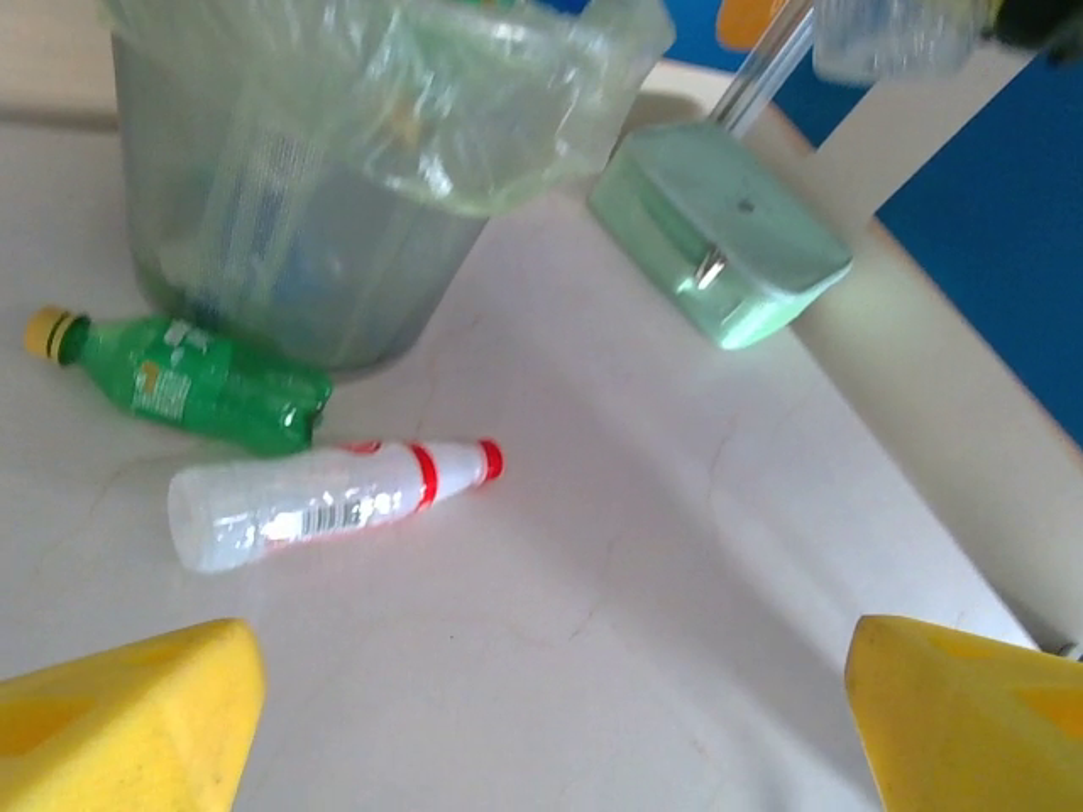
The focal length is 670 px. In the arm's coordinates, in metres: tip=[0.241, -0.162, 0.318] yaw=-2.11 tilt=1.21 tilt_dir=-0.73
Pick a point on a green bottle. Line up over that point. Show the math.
Green bottle: at (171, 373)
Where the gripper would land: below the picture
Error right in the picture ≈ -0.113 m
Error up in the picture ≈ 0.218 m
Picture right, in the arm's axes = (cos(yaw), sin(yaw)) = (cos(-2.11), sin(-2.11)) = (-0.513, -0.858)
Picture up, in the arm's axes = (-sin(yaw), cos(yaw)) = (0.858, -0.513)
Move = error right × picture right + error up × picture up = -0.113 × (-0.513, -0.858) + 0.218 × (0.858, -0.513) = (0.245, -0.015) m
Goal = tip + move = (0.241, -0.162) + (0.245, -0.015) = (0.486, -0.177) m
Distance to move = √(0.245² + (-0.015)²) = 0.245 m
Lined up already (within 0.02 m)? 0.245 ≥ 0.02, so no
